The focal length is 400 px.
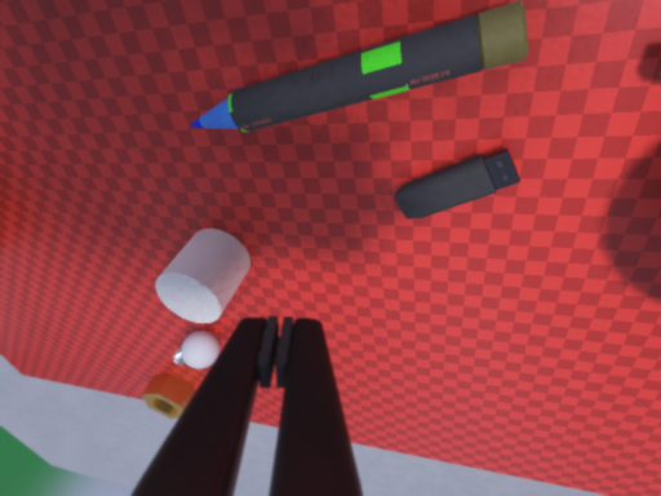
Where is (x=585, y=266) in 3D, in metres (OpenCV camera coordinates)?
(0.111, 0.008, 0.174)

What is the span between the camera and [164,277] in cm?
19.7

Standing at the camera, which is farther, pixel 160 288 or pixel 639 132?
pixel 160 288

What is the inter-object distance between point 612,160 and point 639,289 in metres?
0.067

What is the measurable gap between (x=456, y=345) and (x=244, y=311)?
5.27 inches

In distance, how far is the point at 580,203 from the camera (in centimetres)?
15.7

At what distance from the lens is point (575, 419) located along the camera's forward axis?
0.242 meters

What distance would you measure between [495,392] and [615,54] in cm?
19.3

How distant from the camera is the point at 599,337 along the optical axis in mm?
197

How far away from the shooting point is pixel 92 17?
0.532 ft

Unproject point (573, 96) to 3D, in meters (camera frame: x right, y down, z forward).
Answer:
(0.082, -0.051, 0.134)

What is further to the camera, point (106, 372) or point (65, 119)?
point (106, 372)

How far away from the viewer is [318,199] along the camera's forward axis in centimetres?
18.9

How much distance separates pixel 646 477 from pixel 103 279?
38.9cm

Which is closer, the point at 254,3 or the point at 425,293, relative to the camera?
the point at 254,3

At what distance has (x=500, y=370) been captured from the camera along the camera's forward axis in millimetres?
232

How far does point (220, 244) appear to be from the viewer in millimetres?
212
